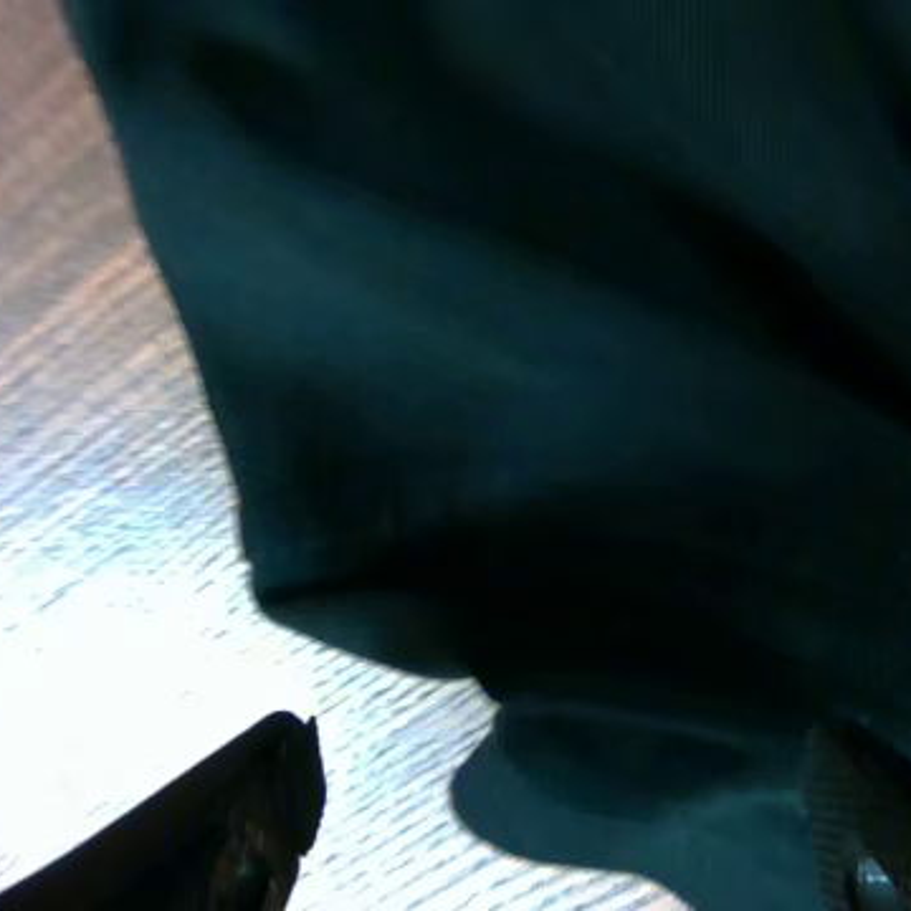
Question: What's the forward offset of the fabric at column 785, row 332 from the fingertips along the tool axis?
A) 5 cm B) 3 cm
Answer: A)

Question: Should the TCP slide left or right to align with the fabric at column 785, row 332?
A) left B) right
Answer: B)

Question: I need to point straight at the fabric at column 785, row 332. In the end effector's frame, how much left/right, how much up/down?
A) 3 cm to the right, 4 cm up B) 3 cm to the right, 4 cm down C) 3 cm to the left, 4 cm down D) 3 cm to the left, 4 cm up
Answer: A)

